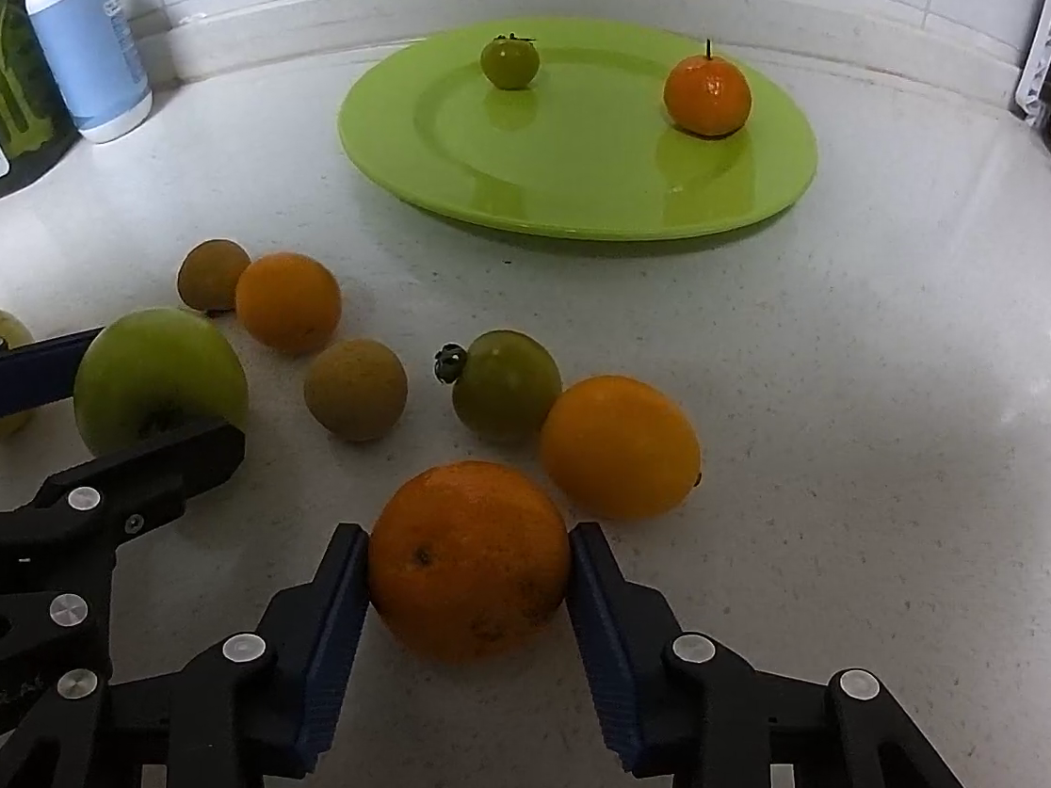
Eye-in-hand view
**Question:** Does nudging the small green fruit near (509,62) toward the left edge of the picture mean closing in on the small orange near (706,95) sideways?
**Answer:** No.

**Question:** To make the small orange near (706,95)'s bounding box enclose the small green fruit near (509,62) as well, do you extend it on the left or right side?
**Answer:** Left.

**Question:** Dragging both straight at the camera, does the big orange near (469,559) reach it before the small orange near (706,95)?
**Answer:** Yes.

